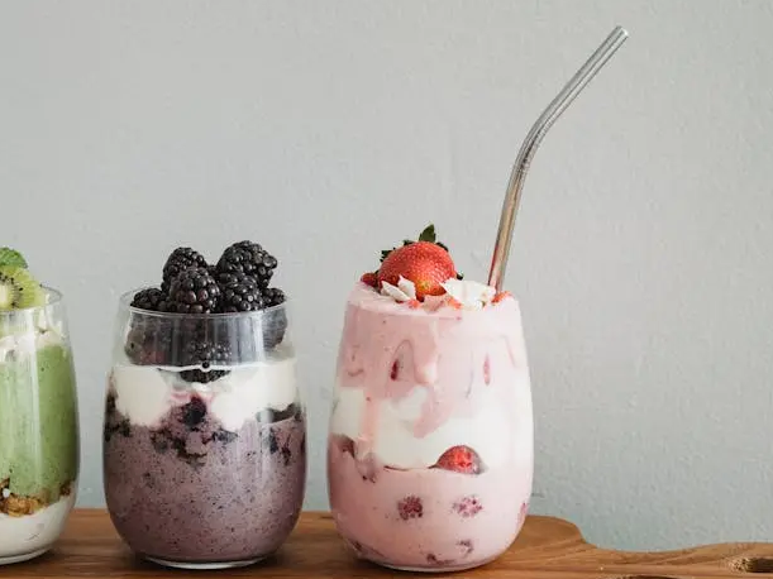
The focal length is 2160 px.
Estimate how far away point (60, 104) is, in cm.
111.2
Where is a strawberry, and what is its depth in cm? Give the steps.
Position in the image: (419, 267)
Edges: (382, 264), (456, 269)
Span in pixels = √((456 - 382)² + (269 - 264)²) = 74 px
Actual span ≈ 3.4 cm
Distance = focal length × actual span / span in pixels = 2160 × 3.4 / 74 = 99.2 cm
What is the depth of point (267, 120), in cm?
110.6
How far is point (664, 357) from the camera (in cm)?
110.3
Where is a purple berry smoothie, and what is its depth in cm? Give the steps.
Position in the image: (205, 483)
Edges: (106, 481), (301, 483)
Span in pixels = √((301 - 106)² + (483 - 481)²) = 195 px
Actual span ≈ 8.9 cm
Distance = focal length × actual span / span in pixels = 2160 × 8.9 / 195 = 98.6 cm
